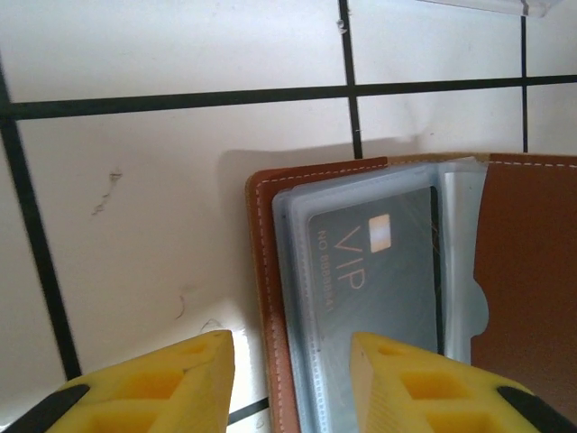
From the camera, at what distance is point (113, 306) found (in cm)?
9.7

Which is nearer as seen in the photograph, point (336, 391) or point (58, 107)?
point (58, 107)

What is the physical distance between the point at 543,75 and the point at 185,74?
0.171m

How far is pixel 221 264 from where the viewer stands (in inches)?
4.30

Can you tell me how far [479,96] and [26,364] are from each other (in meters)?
0.185

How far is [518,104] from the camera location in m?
0.165

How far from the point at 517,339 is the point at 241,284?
0.303ft

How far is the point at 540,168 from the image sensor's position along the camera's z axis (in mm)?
101

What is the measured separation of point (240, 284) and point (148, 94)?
6.1 cm

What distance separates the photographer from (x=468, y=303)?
0.438ft

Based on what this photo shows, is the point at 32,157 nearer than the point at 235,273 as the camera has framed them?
Yes

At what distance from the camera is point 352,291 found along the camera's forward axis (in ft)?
0.375

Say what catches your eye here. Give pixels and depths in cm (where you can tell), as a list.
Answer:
- clear sleeve (294, 271)
- card holder (261, 298): 10.7 cm
- dark credit card (374, 271): 11.8 cm

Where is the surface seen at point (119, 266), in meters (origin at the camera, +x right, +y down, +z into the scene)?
(-0.046, 0.013, 0.097)

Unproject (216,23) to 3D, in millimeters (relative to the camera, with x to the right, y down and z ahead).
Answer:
(-20, -56, 101)

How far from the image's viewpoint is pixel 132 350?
3.94 inches

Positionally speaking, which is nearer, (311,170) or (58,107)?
(58,107)

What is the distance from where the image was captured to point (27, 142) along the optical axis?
8.5cm
